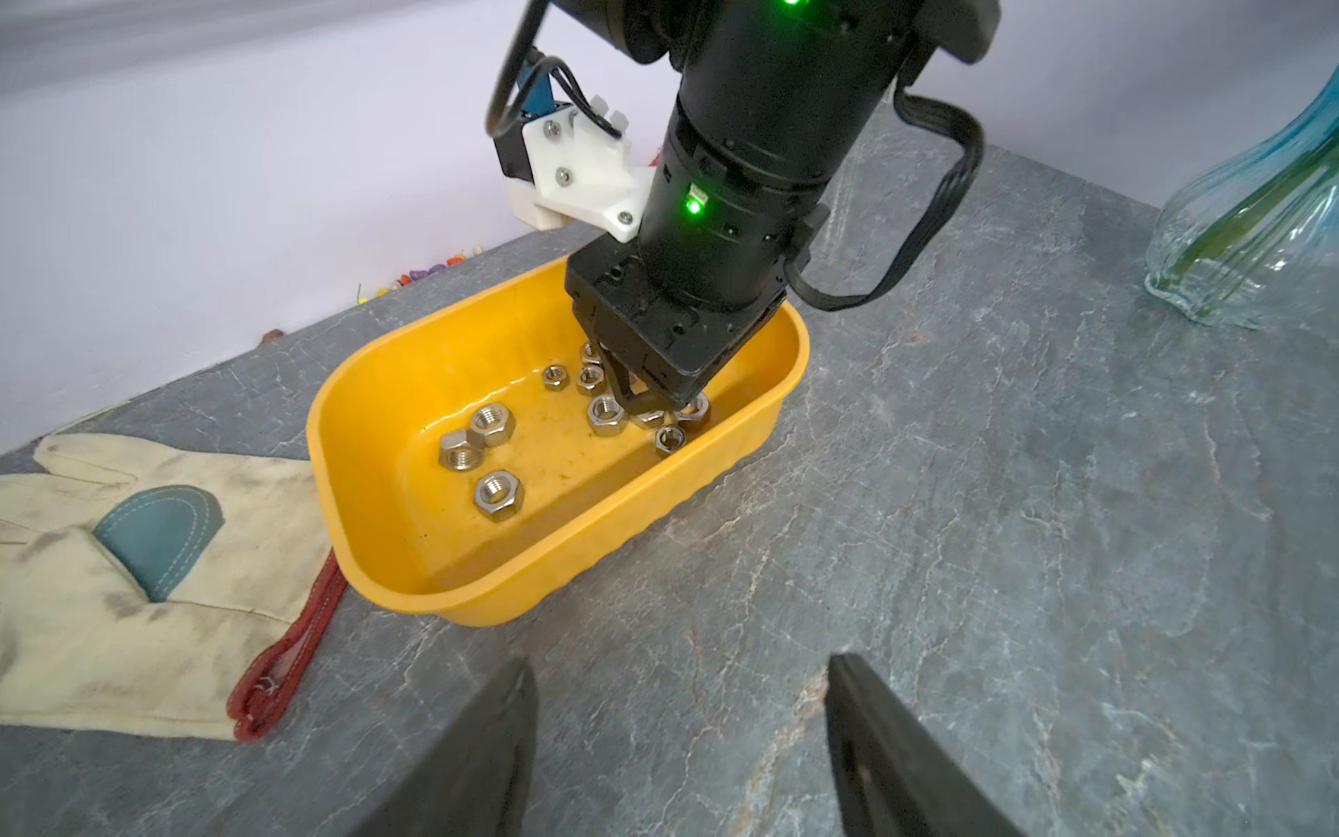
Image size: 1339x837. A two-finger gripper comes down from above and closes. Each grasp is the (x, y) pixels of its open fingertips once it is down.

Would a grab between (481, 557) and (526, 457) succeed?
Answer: Yes

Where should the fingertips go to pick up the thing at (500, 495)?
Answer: [[462, 530], [540, 477]]

